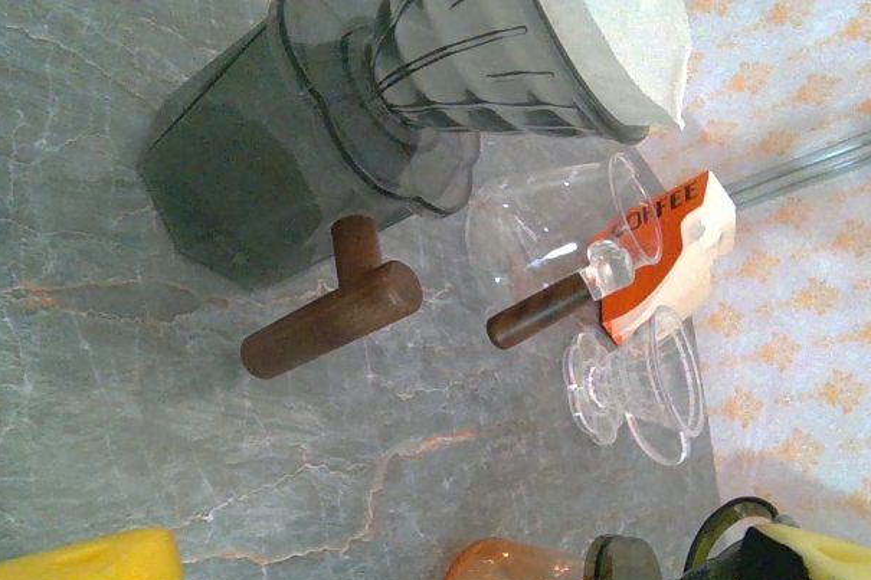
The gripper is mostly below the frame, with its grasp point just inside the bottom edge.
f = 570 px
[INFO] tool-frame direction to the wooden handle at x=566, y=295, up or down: down
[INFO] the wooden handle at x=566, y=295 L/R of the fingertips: right
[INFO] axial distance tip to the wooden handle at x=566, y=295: 9.4 inches
